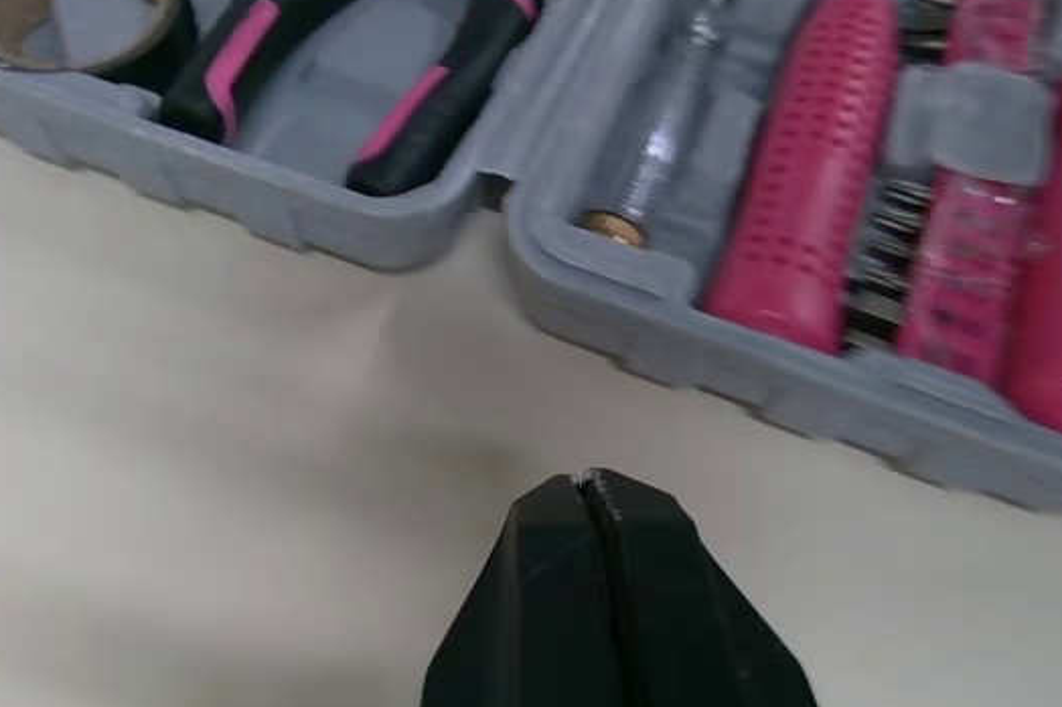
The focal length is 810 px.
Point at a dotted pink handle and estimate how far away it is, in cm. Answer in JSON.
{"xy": [781, 282], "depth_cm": 13.9}
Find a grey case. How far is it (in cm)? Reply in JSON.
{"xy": [546, 136], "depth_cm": 15.1}
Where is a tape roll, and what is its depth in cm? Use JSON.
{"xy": [11, 5], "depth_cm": 16.6}
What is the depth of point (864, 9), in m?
0.171
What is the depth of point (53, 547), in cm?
12.5
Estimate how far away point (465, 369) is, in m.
0.144
